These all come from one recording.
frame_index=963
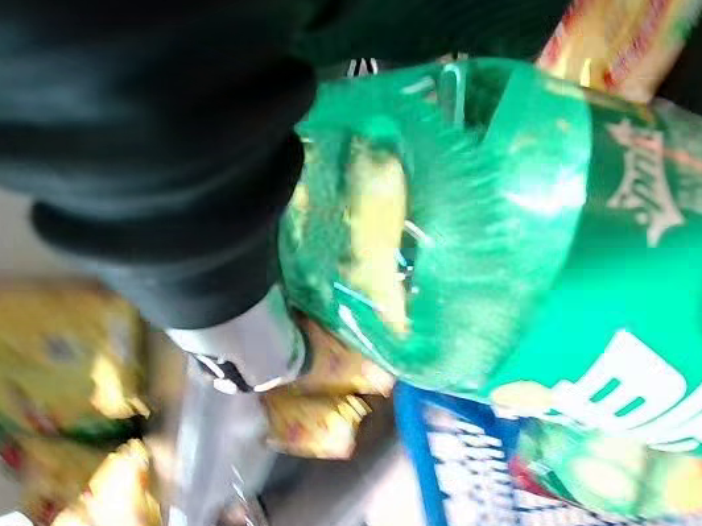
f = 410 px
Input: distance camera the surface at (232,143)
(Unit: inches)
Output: About 2.1 inches
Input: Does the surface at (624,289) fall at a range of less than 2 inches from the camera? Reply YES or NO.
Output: NO
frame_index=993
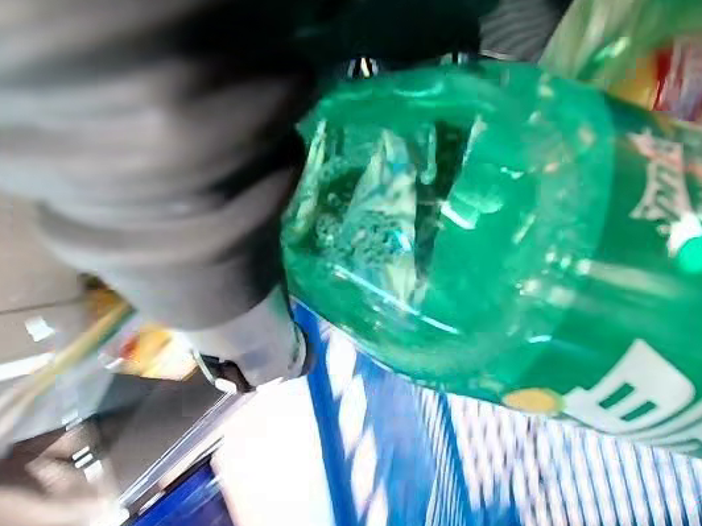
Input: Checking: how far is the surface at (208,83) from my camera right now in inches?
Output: About 2.1 inches
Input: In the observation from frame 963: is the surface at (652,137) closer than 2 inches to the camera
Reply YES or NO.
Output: NO
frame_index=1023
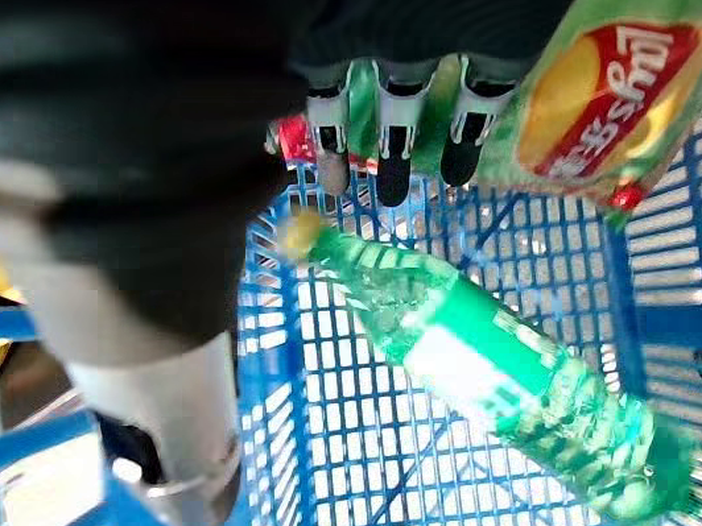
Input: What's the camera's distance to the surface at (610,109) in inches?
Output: About 6.9 inches
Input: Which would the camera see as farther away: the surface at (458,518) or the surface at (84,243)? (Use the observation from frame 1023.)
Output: The surface at (458,518)
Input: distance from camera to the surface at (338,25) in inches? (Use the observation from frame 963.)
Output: About 3.1 inches
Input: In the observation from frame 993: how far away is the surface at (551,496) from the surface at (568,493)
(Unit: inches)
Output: About 0.4 inches
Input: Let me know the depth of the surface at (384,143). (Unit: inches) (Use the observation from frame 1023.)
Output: About 6.3 inches
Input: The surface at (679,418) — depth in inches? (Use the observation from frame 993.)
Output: About 3.4 inches
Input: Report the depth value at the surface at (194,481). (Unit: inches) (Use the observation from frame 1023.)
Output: About 3.9 inches
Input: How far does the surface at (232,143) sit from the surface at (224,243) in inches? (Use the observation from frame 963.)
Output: About 0.6 inches
